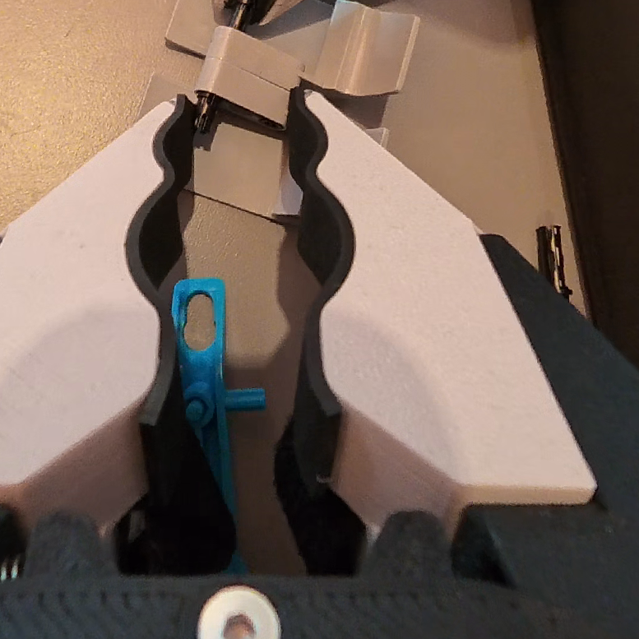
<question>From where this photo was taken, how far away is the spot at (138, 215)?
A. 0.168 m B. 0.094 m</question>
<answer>B.</answer>
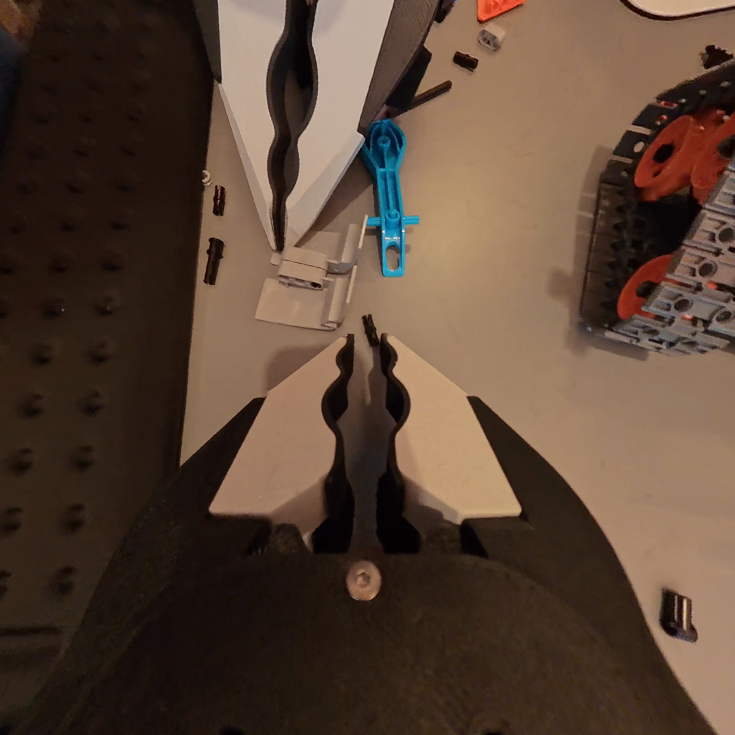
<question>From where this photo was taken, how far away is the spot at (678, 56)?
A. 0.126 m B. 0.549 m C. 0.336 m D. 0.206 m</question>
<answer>D.</answer>
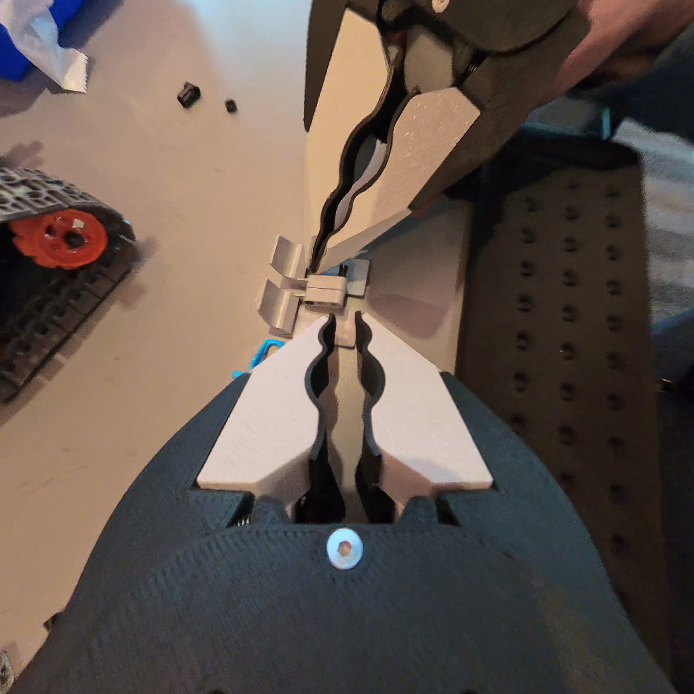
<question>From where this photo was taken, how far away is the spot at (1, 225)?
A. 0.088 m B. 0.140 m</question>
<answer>B.</answer>
